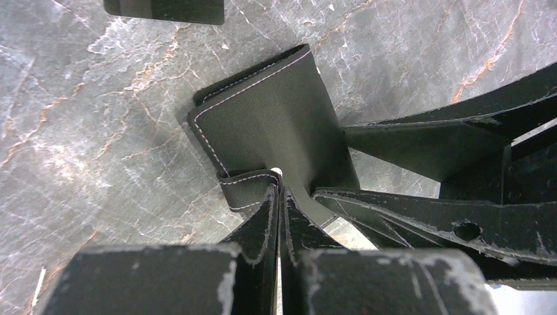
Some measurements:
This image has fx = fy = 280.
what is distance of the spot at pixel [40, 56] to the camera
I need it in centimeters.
11.8 cm.
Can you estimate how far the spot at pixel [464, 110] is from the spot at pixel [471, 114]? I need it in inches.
0.2 in.
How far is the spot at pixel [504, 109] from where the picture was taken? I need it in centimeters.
13.0 cm.
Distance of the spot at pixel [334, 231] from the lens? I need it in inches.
8.3 in.
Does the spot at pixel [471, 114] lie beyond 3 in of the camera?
Yes.
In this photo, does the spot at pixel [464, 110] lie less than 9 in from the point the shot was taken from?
Yes.
